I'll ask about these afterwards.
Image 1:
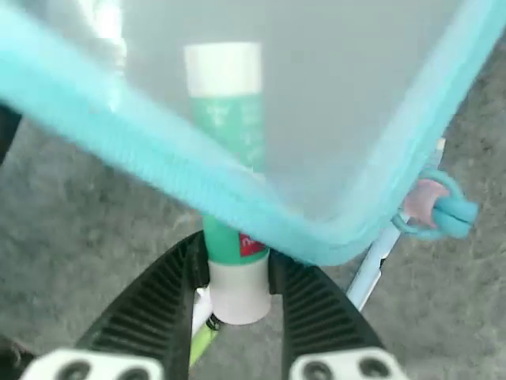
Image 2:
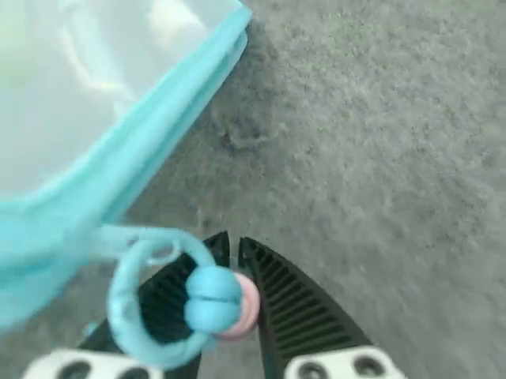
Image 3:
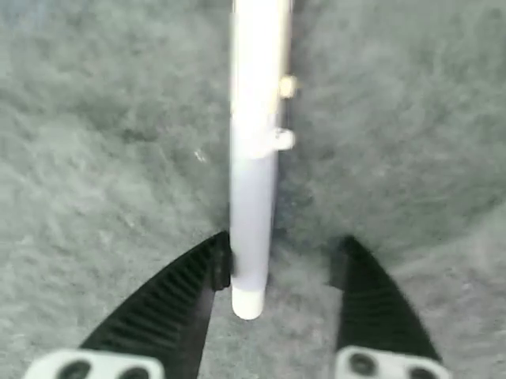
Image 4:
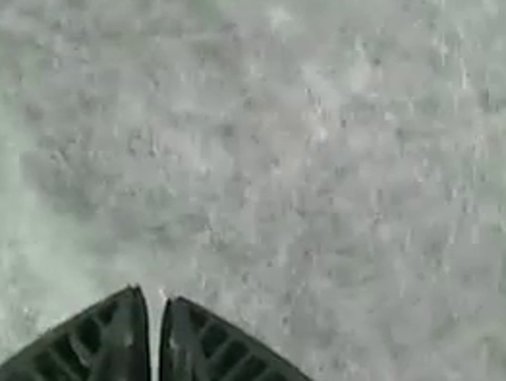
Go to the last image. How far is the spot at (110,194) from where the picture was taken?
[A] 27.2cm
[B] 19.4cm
B
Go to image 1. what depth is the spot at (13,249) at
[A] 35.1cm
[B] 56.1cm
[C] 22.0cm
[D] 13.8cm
C
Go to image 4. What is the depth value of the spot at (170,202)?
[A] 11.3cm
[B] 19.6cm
B
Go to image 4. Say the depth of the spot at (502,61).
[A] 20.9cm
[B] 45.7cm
A
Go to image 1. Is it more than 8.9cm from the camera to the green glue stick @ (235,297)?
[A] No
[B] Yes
B
